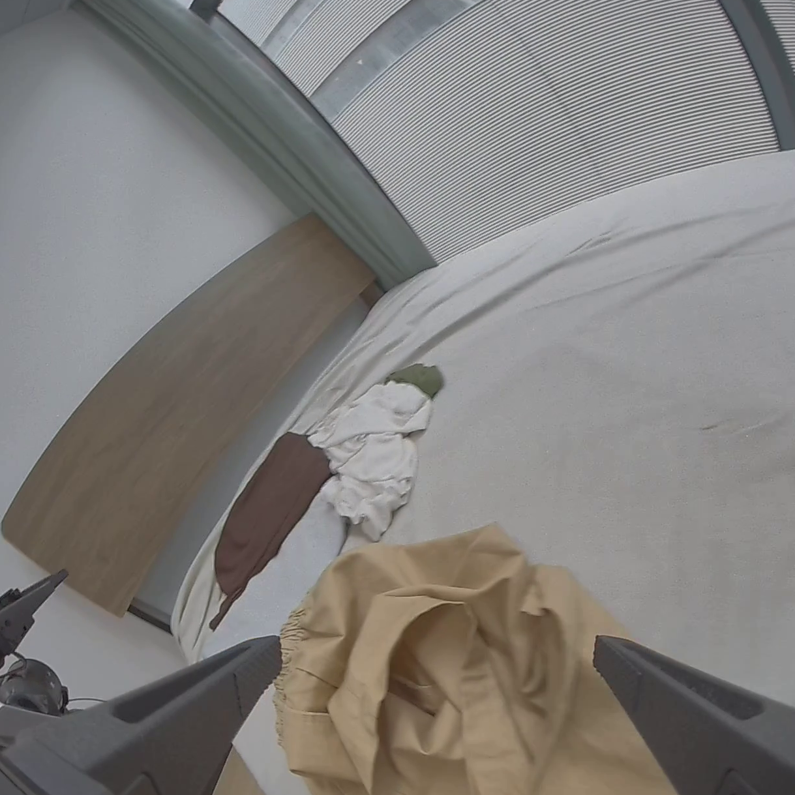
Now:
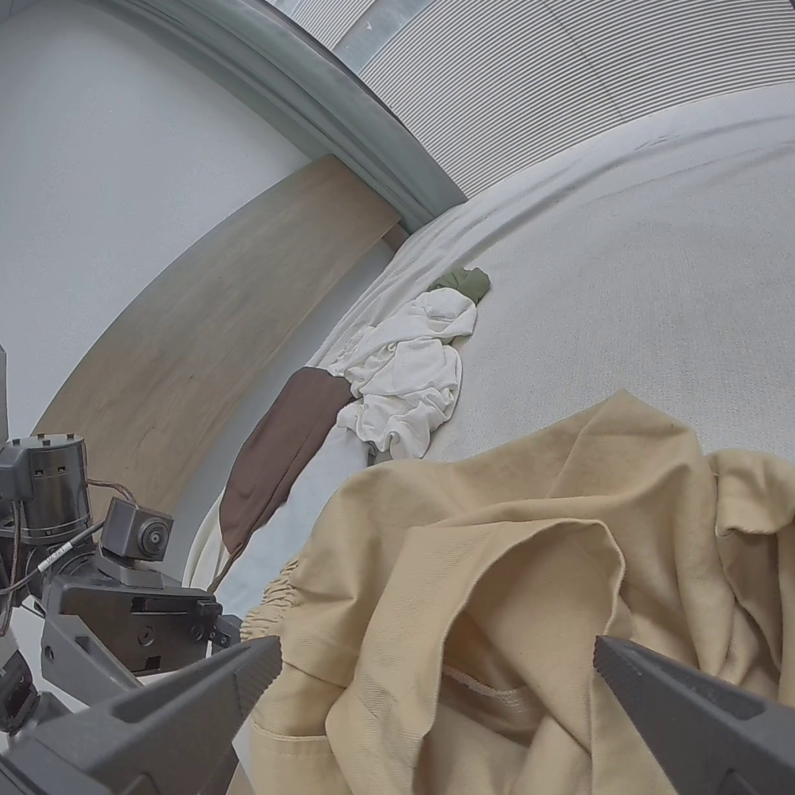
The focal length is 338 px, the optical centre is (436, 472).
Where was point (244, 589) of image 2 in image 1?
[245, 625]
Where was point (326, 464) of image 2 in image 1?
[310, 528]
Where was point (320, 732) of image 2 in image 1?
[325, 711]
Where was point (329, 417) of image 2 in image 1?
[312, 488]
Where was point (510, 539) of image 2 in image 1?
[422, 607]
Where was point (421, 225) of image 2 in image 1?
[394, 286]
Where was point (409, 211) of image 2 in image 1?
[384, 271]
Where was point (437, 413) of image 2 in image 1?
[396, 500]
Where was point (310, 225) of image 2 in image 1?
[293, 284]
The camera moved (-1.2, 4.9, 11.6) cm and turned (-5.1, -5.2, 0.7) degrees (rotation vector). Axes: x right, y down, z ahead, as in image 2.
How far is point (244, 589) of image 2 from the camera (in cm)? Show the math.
Match in image 1: (245, 625)
Lens distortion: too large to triangulate
Estimated depth ≈ 33.6 cm
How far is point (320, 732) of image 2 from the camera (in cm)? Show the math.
Match in image 1: (325, 711)
Lens distortion: too large to triangulate
Estimated depth ≈ 11.2 cm
